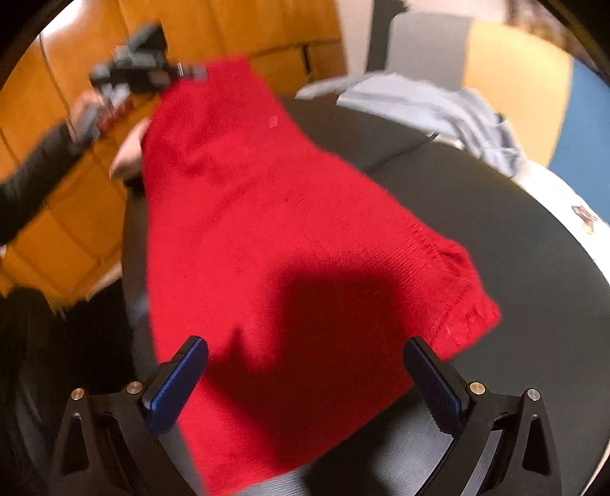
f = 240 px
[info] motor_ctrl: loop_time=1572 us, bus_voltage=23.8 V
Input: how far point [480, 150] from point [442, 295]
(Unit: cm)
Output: ~58.4 cm
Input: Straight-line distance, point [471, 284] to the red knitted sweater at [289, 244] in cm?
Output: ~15.0 cm
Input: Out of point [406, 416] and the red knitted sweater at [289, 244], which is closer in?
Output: Point [406, 416]
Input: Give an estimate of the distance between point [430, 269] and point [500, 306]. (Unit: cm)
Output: ~8.8 cm
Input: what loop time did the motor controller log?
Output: the logged loop time was 1572 us.
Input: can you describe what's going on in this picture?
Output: a large piece of red fabric is draped across a dark surface, and someone in a dark sleeve is holding a gripper device near its far end. two dark gripper fingers with blue pads show at the bottom of the view. there's orange-brown wood panelling in the background, with some grey and striped fabric at the upper right.
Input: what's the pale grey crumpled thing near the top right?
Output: it looks like a bunched-up piece of fabric, maybe a garment or a cloth.
